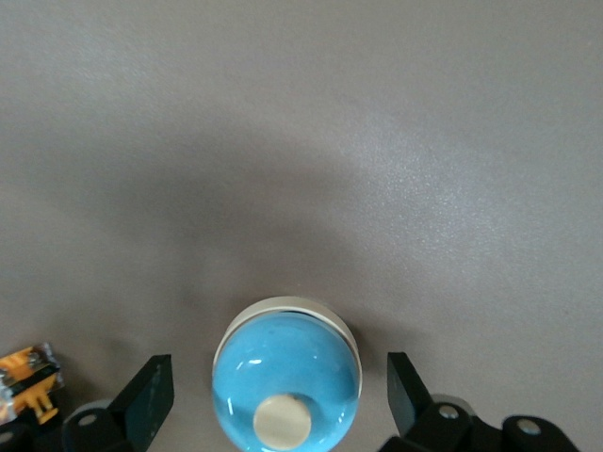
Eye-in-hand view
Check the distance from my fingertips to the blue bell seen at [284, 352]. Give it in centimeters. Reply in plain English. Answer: From the fingertips, the distance to the blue bell seen at [284, 352] comes to 3.6 cm.
